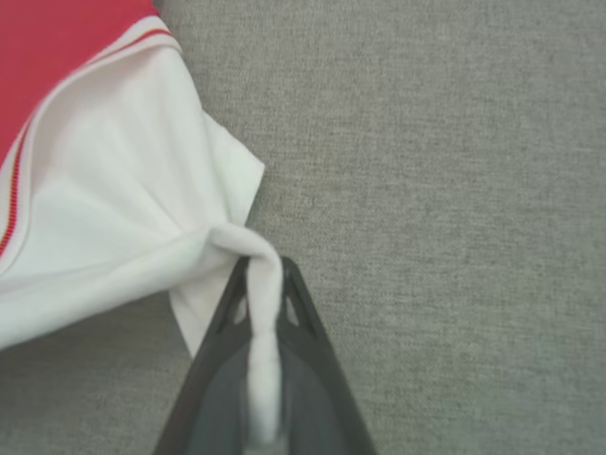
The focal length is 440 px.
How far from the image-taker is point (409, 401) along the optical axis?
0.126 meters

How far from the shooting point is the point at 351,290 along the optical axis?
0.135 meters

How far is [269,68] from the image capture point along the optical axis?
163 mm

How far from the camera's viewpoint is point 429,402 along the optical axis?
0.126 m

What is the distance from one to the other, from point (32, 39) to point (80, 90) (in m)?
0.039

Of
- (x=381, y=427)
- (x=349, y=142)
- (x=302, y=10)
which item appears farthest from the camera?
(x=302, y=10)

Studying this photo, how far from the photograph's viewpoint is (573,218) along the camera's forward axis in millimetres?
144

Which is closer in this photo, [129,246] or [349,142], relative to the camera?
[129,246]

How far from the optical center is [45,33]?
0.518 ft

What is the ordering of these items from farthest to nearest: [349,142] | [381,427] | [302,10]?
[302,10] > [349,142] > [381,427]

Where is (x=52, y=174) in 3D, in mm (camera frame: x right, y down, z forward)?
(-82, -18, 135)

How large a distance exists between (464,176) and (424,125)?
2.2 centimetres

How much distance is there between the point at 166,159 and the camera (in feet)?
0.439

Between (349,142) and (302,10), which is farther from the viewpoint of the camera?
(302,10)

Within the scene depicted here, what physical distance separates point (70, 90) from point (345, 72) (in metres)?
0.098

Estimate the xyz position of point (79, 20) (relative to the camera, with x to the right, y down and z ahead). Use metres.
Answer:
(-0.086, -0.080, 0.159)

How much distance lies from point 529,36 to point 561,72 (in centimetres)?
1.8

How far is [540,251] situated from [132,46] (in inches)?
5.87

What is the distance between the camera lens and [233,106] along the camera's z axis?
0.157 meters

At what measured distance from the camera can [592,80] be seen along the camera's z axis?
0.163 metres

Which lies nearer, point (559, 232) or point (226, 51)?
point (559, 232)

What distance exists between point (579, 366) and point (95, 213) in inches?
5.81

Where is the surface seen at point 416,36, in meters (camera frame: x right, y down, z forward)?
(0.042, -0.071, 0.168)
